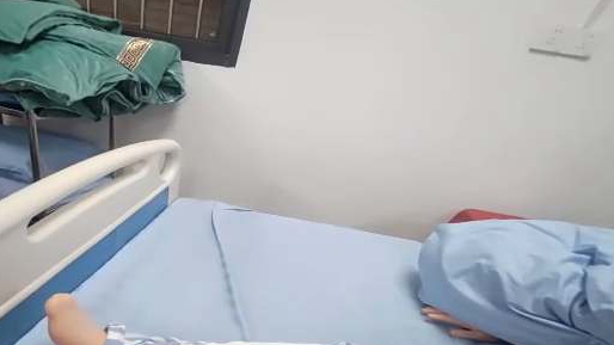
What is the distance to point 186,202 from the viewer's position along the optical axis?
101.7 centimetres

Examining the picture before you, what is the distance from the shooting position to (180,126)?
140.3 cm

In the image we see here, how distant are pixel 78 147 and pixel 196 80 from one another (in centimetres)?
56.6

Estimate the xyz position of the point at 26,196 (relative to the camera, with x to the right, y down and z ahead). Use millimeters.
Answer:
(-363, 36, 420)

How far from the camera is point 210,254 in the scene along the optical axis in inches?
30.64

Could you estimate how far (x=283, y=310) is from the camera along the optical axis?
656mm

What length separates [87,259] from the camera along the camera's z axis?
586mm

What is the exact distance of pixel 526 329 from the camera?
65.0 cm

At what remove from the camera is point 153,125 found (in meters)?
1.465

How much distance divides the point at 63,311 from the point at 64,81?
2.467 ft

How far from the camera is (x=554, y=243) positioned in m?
0.723

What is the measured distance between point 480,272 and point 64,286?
71.5 cm

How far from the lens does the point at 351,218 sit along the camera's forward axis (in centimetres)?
124.3

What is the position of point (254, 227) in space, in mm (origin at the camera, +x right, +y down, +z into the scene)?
(-142, 192, 966)

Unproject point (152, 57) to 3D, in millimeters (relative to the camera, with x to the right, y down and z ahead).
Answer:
(-466, -453, 1114)
